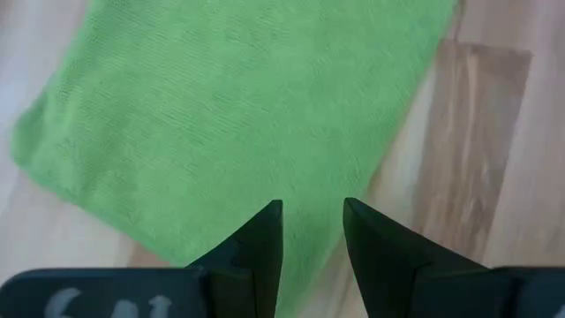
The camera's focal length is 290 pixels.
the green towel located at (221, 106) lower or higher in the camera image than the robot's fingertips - higher
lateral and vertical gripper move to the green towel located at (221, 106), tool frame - left 4.5 centimeters, up 3.1 centimeters
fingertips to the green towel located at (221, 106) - 8.2 centimeters
